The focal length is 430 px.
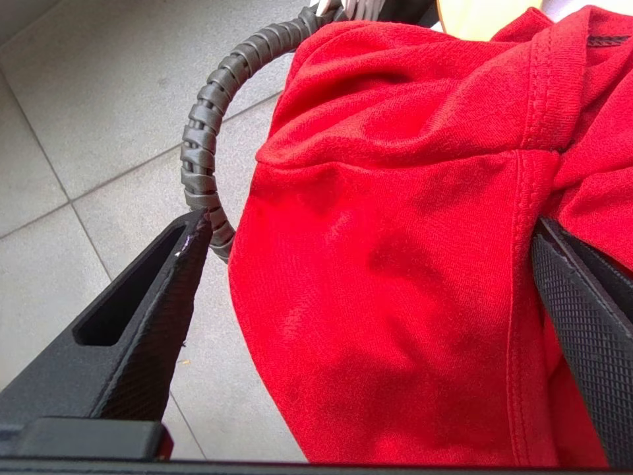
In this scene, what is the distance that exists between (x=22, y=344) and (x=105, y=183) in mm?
428

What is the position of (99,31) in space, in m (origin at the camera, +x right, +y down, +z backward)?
(-0.299, -0.284, -0.601)

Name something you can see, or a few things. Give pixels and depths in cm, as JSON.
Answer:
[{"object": "red garment", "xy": [405, 263], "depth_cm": 11.7}]

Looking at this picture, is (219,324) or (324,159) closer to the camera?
(324,159)

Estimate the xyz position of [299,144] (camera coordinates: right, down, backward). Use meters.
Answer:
(-0.005, -0.028, -0.130)

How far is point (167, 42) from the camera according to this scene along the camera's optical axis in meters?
0.578

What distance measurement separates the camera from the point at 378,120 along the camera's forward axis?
12.0 cm

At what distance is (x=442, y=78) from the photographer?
0.123m

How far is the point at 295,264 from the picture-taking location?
0.130m

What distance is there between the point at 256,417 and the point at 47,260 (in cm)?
45.8

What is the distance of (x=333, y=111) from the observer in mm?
128

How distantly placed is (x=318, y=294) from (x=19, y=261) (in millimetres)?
852

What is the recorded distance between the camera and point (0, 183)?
74.1 cm

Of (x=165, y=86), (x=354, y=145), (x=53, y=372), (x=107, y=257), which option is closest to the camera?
(x=53, y=372)

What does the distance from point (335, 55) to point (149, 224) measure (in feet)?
1.971

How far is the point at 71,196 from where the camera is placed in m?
0.706

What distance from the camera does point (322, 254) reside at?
12.7 centimetres

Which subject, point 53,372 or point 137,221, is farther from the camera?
point 137,221
